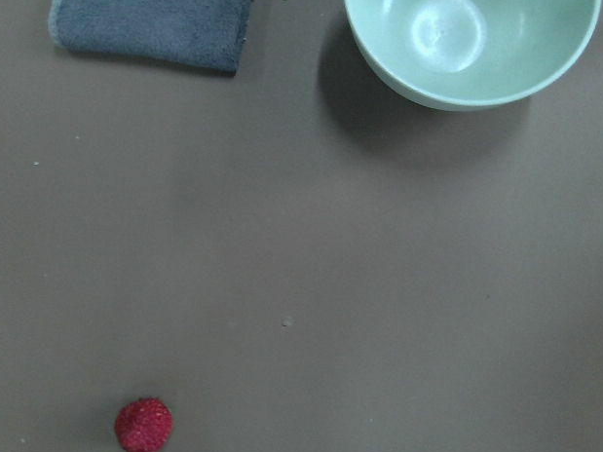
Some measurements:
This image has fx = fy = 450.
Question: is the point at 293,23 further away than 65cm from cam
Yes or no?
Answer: no

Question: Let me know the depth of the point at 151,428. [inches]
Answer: I'd estimate 10.0in.

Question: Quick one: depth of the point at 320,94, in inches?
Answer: The point at 320,94 sits about 11.2in away.

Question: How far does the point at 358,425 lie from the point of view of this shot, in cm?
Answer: About 27.2cm.

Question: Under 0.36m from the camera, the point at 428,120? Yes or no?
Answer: yes

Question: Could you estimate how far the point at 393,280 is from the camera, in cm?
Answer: I'd say 27.7cm.

